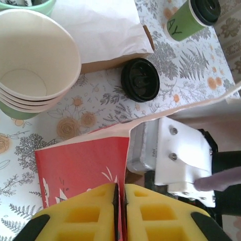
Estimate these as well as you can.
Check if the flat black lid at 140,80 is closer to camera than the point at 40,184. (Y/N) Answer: N
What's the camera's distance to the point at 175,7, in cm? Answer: 58.2
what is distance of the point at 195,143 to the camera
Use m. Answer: 0.158
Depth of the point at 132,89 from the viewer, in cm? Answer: 39.4
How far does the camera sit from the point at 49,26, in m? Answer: 0.194
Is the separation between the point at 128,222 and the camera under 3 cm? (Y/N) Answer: N
